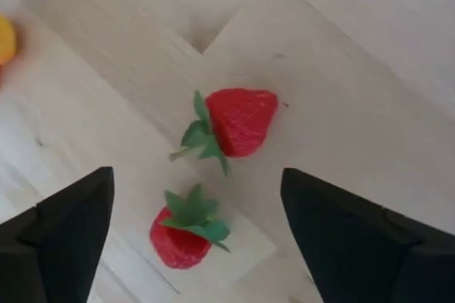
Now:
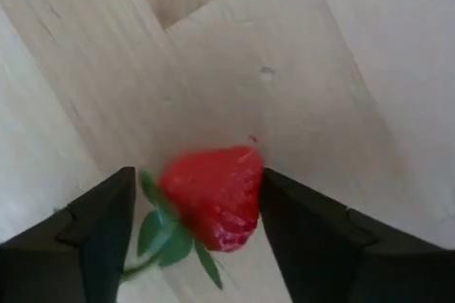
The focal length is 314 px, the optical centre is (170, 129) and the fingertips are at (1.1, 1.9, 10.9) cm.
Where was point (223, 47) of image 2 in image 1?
[243, 51]
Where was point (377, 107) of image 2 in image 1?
[375, 58]
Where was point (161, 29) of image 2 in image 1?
[200, 54]
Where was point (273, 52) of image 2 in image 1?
[278, 43]
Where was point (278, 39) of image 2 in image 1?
[278, 33]
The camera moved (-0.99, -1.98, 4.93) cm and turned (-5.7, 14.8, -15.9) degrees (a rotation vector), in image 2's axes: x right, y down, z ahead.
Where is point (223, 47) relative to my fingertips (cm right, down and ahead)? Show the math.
Match in image 1: (243, 51)
Lens distortion: small
Corrected for the turn = (243, 51) rotated by (5.7, -14.8, 15.9) degrees = (185, 32)
Shift in x = 185 − 223 = -38 px
Pixels from centre = 185 − 170 = 15 px
Depth = (focal length × move right − pixels from centre × move ahead) / shift = (314 × (-0.99) − 15 × 4.93) / (-38) = (-310.86 − 73.95) / (-38) = -384.81 / (-38) = 10.1 cm
Right of the camera = (x − centre x) × depth / focal length = (223 − 170) × 10.1 / 314 = 1.7 cm
Down from the camera = (y − centre y) × depth / focal length = (47 − 129) × 10.1 / 314 = -2.6 cm
Offset = (right, down, depth) − fingertips = (1.7, -2.6, 10.1) − (1.1, 1.9, 10.9) = (0.6, -4.5, -0.8) cm
Between the fingers? no
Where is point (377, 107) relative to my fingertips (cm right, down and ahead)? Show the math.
Match in image 1: (375, 58)
Lens distortion: small
Corrected for the turn = (375, 58) rotated by (5.7, -14.8, 15.9) degrees = (291, 78)
Shift in x = 291 − 377 = -86 px
Pixels from centre = 291 − 170 = 121 px
Depth = (focal length × move right − pixels from centre × move ahead) / shift = (314 × (-0.99) − 121 × 4.93) / (-86) = (-310.86 − 596.53) / (-86) = -907.39 / (-86) = 10.6 cm
Right of the camera = (x − centre x) × depth / focal length = (377 − 170) × 10.6 / 314 = 7.0 cm
Down from the camera = (y − centre y) × depth / focal length = (107 − 129) × 10.6 / 314 = -0.7 cm
Offset = (right, down, depth) − fingertips = (7.0, -0.7, 10.6) − (1.1, 1.9, 10.9) = (5.9, -2.6, -0.3) cm
Between the fingers? no
